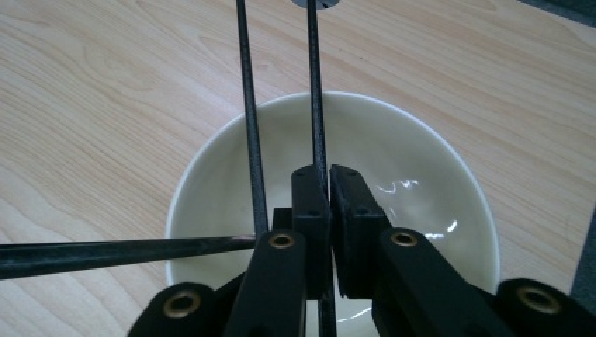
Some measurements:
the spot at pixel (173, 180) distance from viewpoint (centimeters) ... 19.7
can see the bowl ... Yes.
